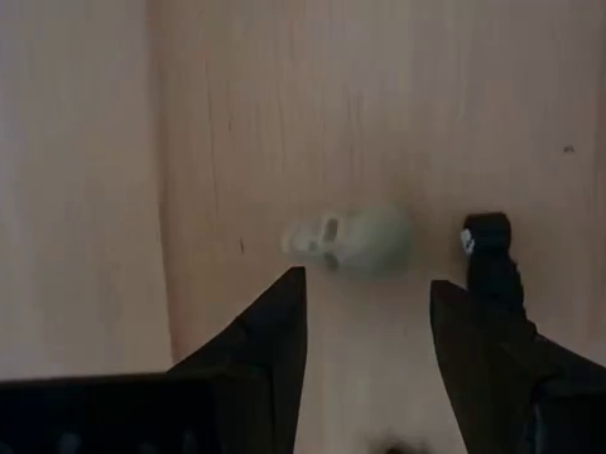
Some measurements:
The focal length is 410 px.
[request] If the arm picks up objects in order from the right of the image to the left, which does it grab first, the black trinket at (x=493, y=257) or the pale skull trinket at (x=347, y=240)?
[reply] the black trinket
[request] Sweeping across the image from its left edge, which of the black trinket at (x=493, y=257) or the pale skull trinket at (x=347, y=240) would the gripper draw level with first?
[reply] the pale skull trinket
